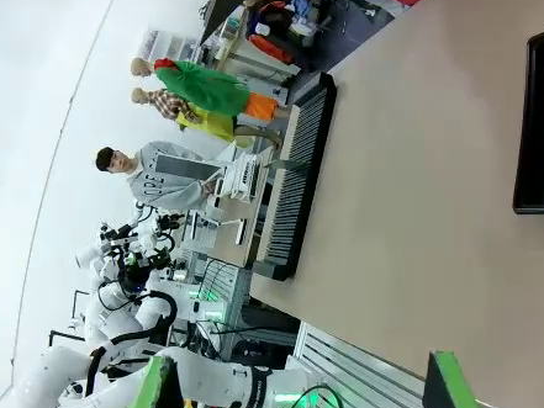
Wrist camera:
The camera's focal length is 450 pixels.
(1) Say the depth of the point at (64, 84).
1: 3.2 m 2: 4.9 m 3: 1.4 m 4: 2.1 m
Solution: 2: 4.9 m
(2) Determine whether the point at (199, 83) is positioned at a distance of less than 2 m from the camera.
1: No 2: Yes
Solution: 1: No
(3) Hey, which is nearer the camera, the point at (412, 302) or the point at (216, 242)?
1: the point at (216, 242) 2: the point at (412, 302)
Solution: 2: the point at (412, 302)
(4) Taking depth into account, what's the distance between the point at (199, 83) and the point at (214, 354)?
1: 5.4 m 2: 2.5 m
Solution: 2: 2.5 m
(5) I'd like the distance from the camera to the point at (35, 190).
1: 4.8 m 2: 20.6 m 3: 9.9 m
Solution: 1: 4.8 m
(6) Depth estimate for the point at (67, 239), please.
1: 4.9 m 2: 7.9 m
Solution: 1: 4.9 m
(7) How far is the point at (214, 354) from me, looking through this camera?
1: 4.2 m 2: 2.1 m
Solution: 2: 2.1 m
